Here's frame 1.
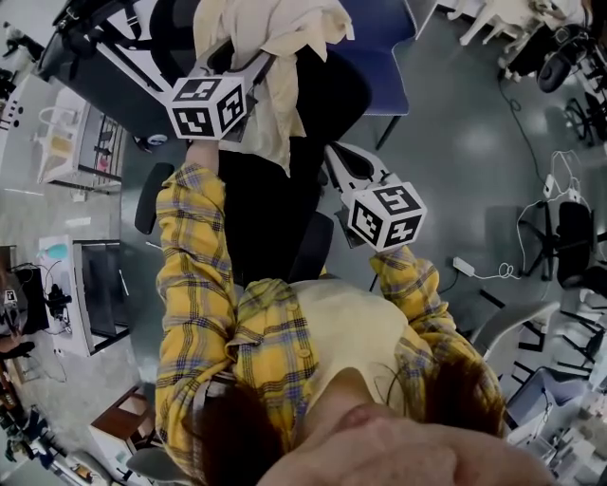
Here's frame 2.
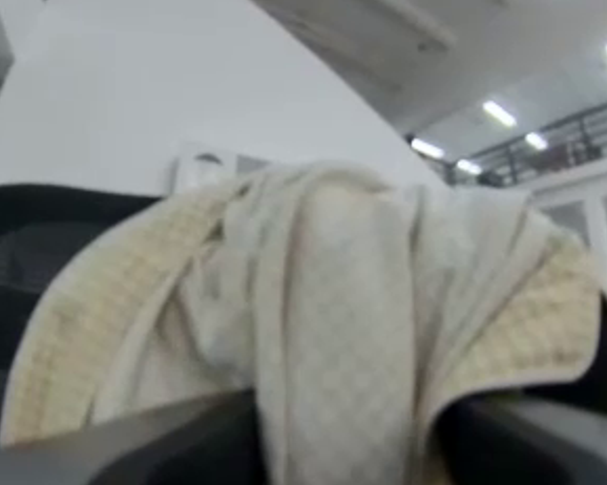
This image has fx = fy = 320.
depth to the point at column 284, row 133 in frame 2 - 213cm
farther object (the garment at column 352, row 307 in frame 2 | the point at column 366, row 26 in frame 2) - The point at column 366, row 26 in frame 2
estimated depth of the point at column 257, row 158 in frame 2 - 188cm
